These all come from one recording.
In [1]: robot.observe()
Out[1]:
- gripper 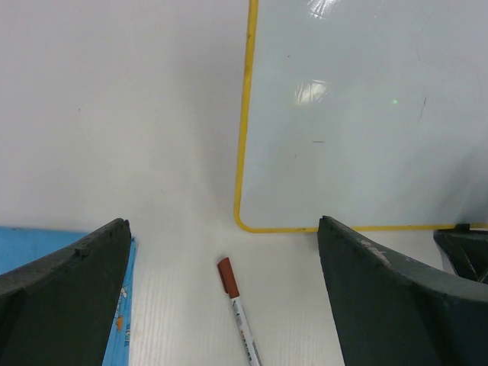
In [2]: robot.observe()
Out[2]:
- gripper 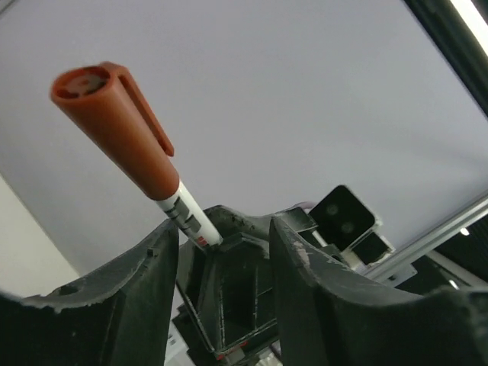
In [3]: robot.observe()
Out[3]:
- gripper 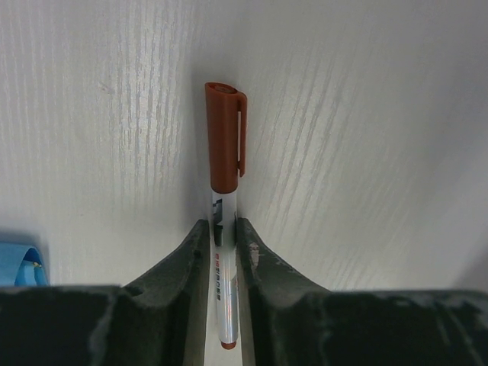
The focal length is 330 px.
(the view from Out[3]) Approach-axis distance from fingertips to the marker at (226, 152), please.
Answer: 0.009 metres
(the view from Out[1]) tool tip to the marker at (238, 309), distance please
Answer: 0.220 metres
